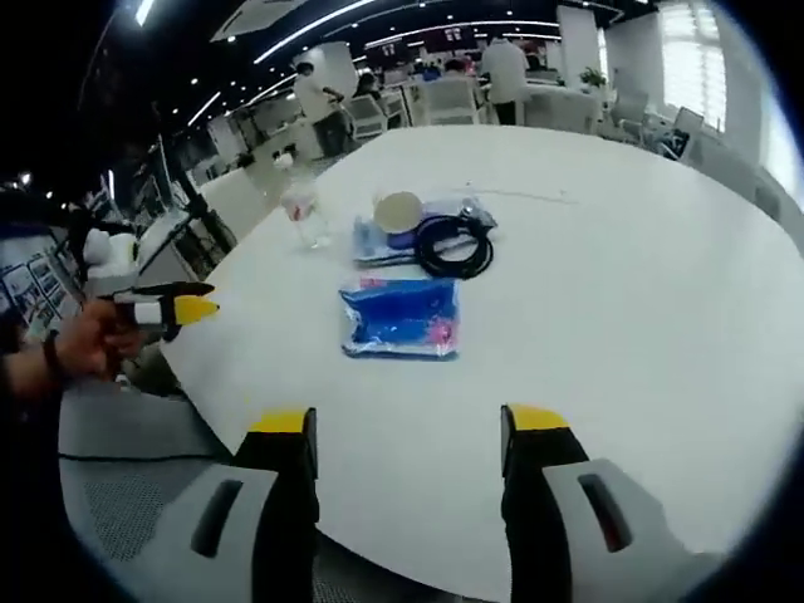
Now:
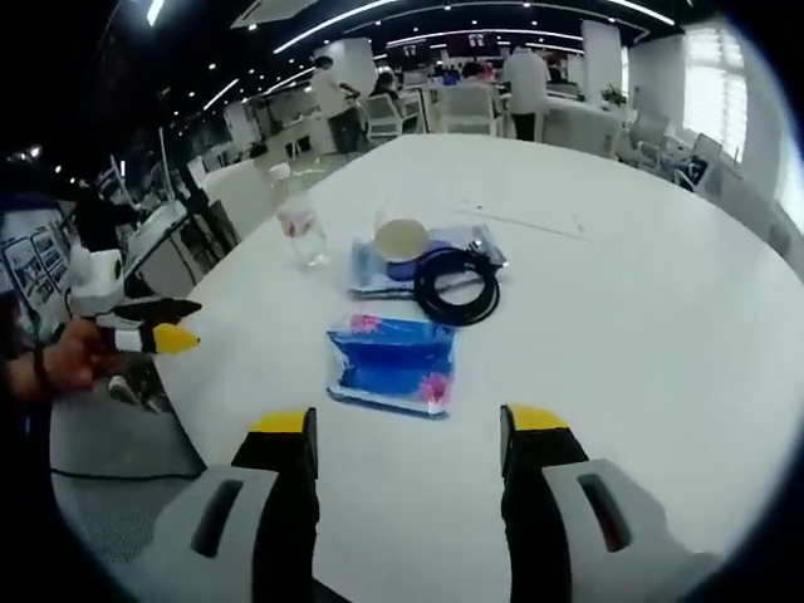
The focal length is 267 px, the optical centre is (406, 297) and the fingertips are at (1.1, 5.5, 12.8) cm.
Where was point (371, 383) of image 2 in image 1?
[382, 334]
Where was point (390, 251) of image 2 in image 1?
[389, 225]
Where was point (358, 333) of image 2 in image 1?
[368, 291]
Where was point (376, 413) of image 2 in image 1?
[387, 363]
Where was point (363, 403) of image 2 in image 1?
[375, 355]
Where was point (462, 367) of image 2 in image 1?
[465, 311]
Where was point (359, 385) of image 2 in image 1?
[371, 338]
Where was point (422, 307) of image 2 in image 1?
[423, 267]
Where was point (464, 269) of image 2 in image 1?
[458, 233]
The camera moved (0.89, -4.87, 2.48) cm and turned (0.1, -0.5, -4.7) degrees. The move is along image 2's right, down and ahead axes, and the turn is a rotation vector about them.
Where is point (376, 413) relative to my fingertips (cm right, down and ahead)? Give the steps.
In image 1: (387, 363)
Lens distortion: too large to triangulate
Depth by eye ≈ 24.9 cm
Right of the camera ≈ -3.1 cm
Down from the camera ≈ 11.7 cm
From the fingertips = (right, down, depth) - fingertips = (-3.1, 11.7, 24.9) - (1.1, 5.5, 12.8) = (-4.2, 6.2, 12.1) cm
Would closing now pinch that exact spot? no
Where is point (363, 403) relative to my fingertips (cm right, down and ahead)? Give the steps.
In image 1: (375, 355)
Lens distortion: too large to triangulate
Depth by eye ≈ 25.8 cm
Right of the camera ≈ -4.5 cm
Down from the camera ≈ 11.0 cm
From the fingertips = (right, down, depth) - fingertips = (-4.5, 11.0, 25.8) - (1.1, 5.5, 12.8) = (-5.6, 5.5, 13.0) cm
Would closing now pinch that exact spot? no
